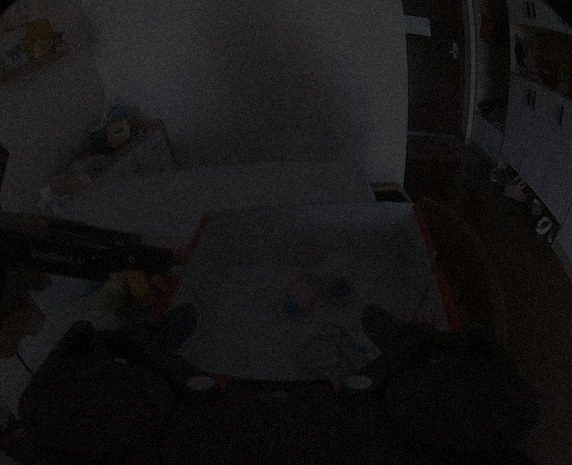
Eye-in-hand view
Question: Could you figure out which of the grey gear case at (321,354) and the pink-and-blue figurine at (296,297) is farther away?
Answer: The pink-and-blue figurine.

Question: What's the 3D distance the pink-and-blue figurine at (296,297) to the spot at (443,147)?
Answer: Around 240.2 centimeters.

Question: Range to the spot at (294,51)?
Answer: Around 90.0 centimeters.

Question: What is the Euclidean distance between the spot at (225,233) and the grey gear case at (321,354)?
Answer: Around 19.5 centimeters.

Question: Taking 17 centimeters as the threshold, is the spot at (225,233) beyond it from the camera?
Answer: Yes.

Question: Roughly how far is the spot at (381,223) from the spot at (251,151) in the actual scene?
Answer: Around 108.0 centimeters.

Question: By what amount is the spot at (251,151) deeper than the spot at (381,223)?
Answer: Around 95.0 centimeters.

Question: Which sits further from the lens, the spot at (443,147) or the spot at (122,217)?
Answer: The spot at (443,147).

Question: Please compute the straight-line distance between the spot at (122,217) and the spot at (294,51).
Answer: Around 91.9 centimeters.

